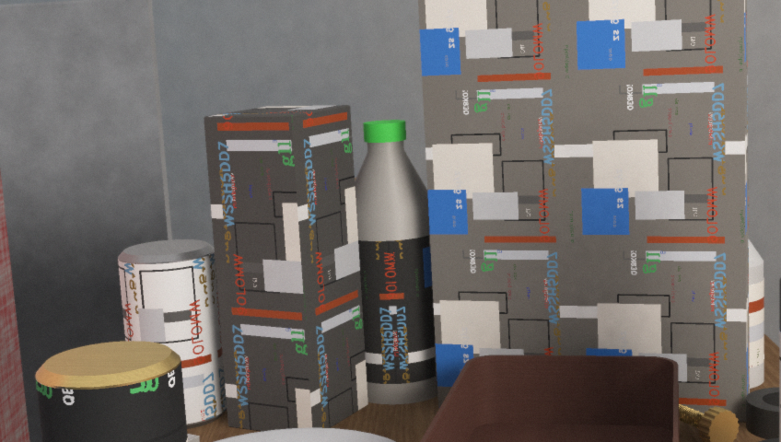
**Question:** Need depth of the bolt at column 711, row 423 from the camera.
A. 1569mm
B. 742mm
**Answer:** B.

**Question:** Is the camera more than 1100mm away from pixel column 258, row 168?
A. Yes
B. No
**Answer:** B.

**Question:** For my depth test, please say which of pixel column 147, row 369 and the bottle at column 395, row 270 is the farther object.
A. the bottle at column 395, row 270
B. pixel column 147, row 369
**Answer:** A.

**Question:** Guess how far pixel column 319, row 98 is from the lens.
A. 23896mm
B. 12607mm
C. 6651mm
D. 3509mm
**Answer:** D.

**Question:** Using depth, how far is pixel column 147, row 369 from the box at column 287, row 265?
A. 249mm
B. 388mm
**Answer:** A.

